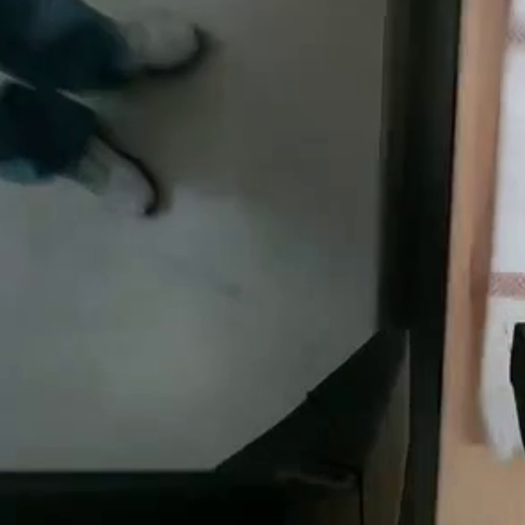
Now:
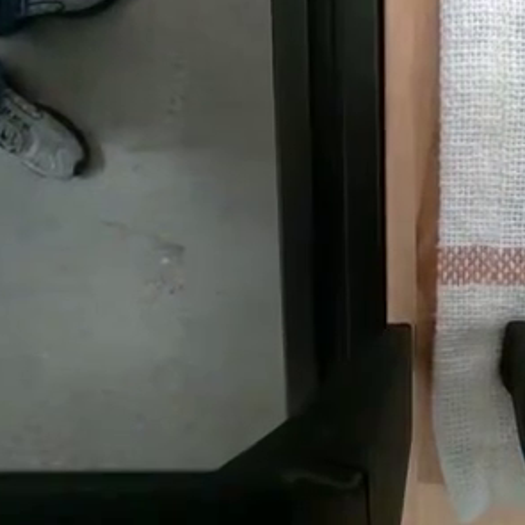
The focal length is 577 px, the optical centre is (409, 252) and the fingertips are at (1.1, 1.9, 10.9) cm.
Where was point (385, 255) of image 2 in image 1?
[446, 279]
